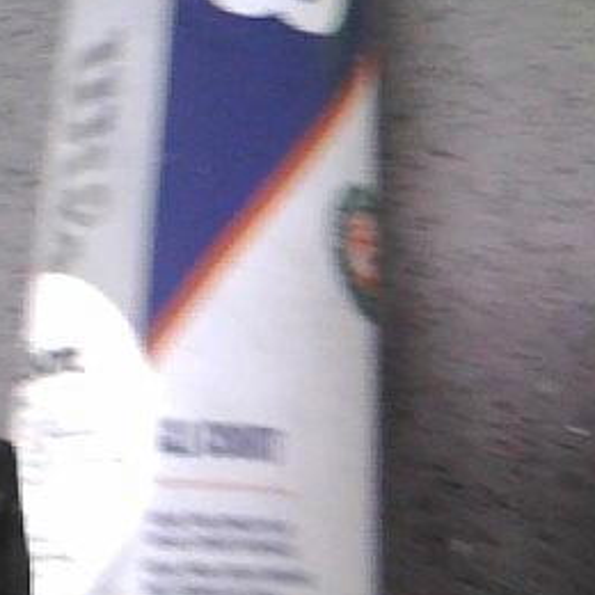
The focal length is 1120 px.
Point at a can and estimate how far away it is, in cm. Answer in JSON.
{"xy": [220, 342], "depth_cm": 21.5}
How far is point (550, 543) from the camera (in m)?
0.27
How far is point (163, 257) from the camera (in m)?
0.22
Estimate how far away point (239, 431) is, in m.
0.21
